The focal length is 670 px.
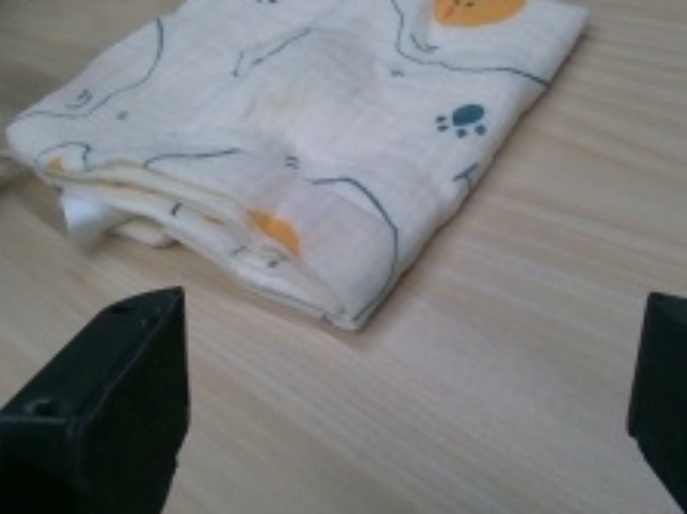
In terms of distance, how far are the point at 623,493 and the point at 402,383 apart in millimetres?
54

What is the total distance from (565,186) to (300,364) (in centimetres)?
9.1

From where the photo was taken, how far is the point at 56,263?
8.64 inches

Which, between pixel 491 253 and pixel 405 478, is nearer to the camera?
pixel 405 478

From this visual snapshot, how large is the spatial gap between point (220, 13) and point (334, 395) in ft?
0.556

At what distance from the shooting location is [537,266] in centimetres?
17.7

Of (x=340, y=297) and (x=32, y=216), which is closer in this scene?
(x=340, y=297)

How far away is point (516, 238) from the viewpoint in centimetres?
18.4

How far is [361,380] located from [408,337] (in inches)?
0.65

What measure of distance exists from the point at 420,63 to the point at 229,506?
15.1 centimetres

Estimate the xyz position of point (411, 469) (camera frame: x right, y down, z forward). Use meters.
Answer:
(0.015, 0.048, 0.149)

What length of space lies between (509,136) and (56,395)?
0.175m

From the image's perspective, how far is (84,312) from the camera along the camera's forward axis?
20.1cm

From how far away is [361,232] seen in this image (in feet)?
0.581

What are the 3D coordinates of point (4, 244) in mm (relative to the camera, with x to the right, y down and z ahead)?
(-117, -4, 231)

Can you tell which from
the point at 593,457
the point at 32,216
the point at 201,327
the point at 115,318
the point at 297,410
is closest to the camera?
the point at 115,318

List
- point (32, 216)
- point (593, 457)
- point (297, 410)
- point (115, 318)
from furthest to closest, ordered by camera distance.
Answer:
point (32, 216) > point (297, 410) > point (593, 457) > point (115, 318)

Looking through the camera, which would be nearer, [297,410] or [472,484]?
[472,484]

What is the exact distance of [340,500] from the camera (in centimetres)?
14.8

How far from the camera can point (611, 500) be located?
0.135 meters

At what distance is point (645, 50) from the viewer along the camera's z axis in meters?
0.222

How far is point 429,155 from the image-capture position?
0.195m

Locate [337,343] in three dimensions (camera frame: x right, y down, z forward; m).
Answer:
(-0.002, 0.023, 0.175)
